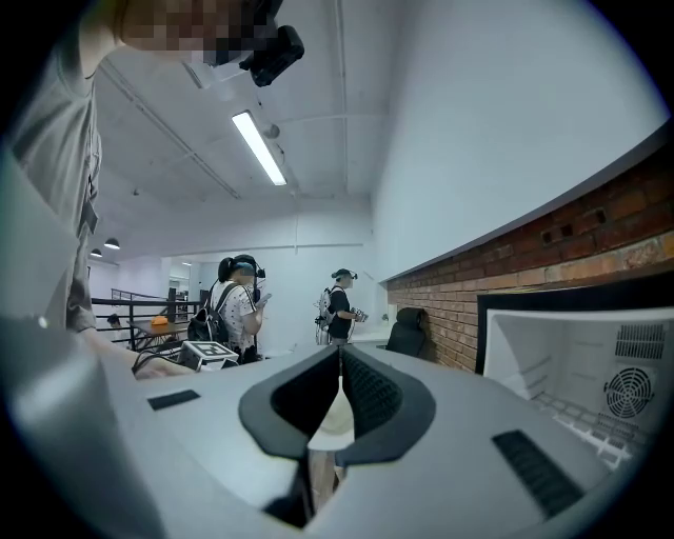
<question>How far off is the spot at (376,276) from whoever took this picture in m? Roughly is fine. Reply in plain English.</question>
<answer>The spot at (376,276) has a depth from the camera of 2.7 m.</answer>
<question>What's the distance from my viewpoint to the spot at (422,141) in m? Roughly is fine. Reply in plain English.</question>
<answer>The spot at (422,141) has a depth from the camera of 0.8 m.</answer>
<question>Please tell me the depth of the spot at (374,251) as seen from the camera. (Unit: m) Roughly is fine. Reply in plain English.</question>
<answer>In camera coordinates, the spot at (374,251) has a depth of 2.8 m.</answer>
<question>Estimate the camera's range to the spot at (368,183). (Unit: m) Roughly is fine. Reply in plain English.</question>
<answer>The range from the camera to the spot at (368,183) is 2.6 m.</answer>
<question>Where along the depth axis is the spot at (367,219), counting from the camera in m? Roughly is fine. Reply in plain English.</question>
<answer>Seen from the camera, the spot at (367,219) lies at a depth of 2.9 m.</answer>
